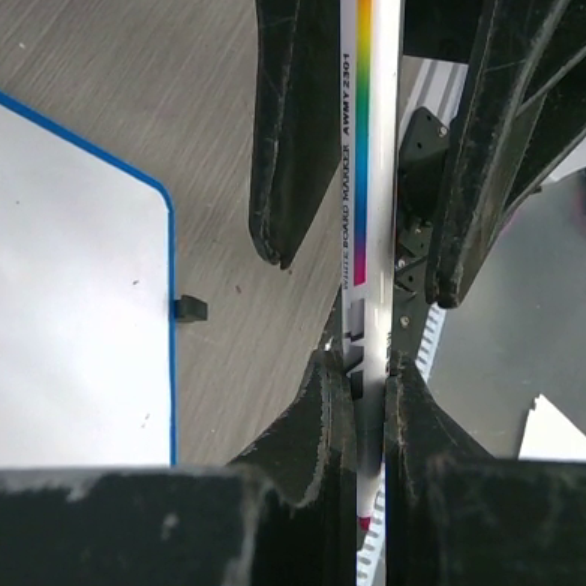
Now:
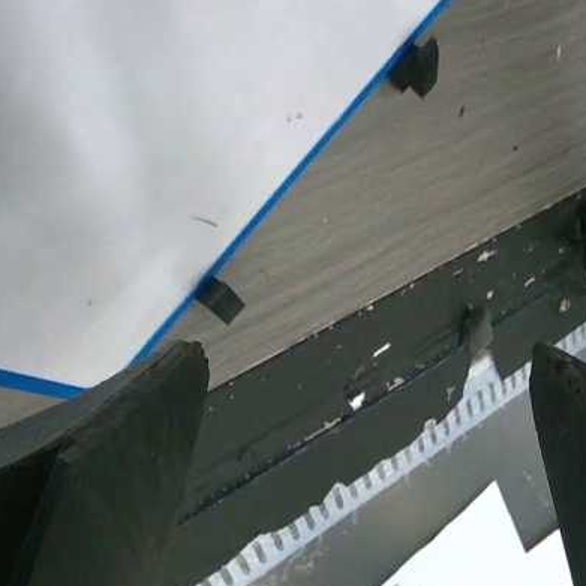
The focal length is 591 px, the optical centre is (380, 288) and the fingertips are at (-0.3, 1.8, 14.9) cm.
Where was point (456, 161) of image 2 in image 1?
[260, 318]
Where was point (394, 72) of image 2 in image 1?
[179, 319]
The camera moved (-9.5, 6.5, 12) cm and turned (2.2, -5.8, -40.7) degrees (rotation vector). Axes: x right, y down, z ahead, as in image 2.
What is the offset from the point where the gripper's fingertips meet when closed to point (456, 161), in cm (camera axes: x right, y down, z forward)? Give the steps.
In image 1: (260, 318)
Lens distortion: small
With the camera's turn undone = (260, 318) rotated by (-2.2, 5.8, 40.7) degrees = (318, 274)
Disparity in x = 318 − 456 = -138 px
Pixels from centre = 318 − 380 = -62 px
Depth = (focal length × move right − pixels from centre × move ahead) / disparity = (591 × (-9.5) − (-62) × 12) / (-138) = (-5614.5 − (-744)) / (-138) = -4870.5 / (-138) = 35.3 cm
Right of the camera = (x − centre x) × depth / focal length = (456 − 380) × 35.3 / 591 = 4.5 cm
Down from the camera = (y − centre y) × depth / focal length = (161 − 288) × 35.3 / 591 = -7.6 cm
Offset = (right, down, depth) − fingertips = (4.5, -7.6, 35.3) − (-0.3, 1.8, 14.9) = (4.8, -9.4, 20.4) cm
Between the fingers? no
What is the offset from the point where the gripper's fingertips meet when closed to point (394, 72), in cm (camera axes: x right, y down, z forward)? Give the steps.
In image 1: (179, 319)
Lens distortion: small
With the camera's turn undone = (179, 319) rotated by (-2.2, 5.8, 40.7) degrees = (259, 224)
Disparity in y = 224 − 72 = 152 px
Pixels from centre = 224 − 288 = -64 px
Depth = (focal length × move down − pixels from centre × move ahead) / disparity = (591 × 6.5 − (-64) × 12) / 152 = (3841.5 − (-768)) / 152 = 4609.5 / 152 = 30.3 cm
Right of the camera = (x − centre x) × depth / focal length = (394 − 380) × 30.3 / 591 = 0.7 cm
Down from the camera = (y − centre y) × depth / focal length = (72 − 288) × 30.3 / 591 = -11.1 cm
Offset = (right, down, depth) − fingertips = (0.7, -11.1, 30.3) − (-0.3, 1.8, 14.9) = (1.0, -12.9, 15.4) cm
Between the fingers? no
